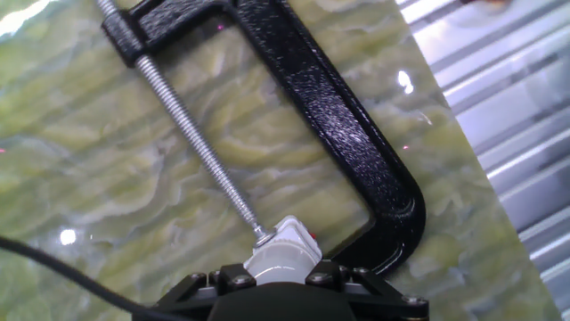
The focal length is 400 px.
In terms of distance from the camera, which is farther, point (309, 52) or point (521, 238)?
point (521, 238)

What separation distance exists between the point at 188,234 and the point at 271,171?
0.292ft

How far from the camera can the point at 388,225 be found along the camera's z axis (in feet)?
1.071

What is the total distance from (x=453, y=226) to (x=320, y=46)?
0.620 feet

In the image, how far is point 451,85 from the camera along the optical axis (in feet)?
1.119

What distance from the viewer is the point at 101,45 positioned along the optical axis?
341 millimetres

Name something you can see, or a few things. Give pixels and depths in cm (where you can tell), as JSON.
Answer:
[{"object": "light bulb", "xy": [277, 261]}, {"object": "screw", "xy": [192, 134], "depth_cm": 31.0}, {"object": "black C-clamp", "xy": [357, 152], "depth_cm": 32.4}, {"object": "white socket", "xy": [291, 234], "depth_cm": 26.3}]

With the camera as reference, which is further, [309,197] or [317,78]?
[309,197]

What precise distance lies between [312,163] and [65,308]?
0.805 ft

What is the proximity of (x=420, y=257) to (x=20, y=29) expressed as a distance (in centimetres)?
39.1

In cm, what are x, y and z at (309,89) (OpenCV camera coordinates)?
(1.7, -5.4, 32.2)

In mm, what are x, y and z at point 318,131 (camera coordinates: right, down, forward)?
(25, -20, 323)

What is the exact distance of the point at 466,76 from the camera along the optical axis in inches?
13.44

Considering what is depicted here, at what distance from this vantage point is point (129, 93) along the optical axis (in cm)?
34.2

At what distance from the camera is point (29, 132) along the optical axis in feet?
1.127

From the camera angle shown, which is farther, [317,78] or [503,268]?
[503,268]

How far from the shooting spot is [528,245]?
1.123 ft

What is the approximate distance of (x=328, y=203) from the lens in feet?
1.126
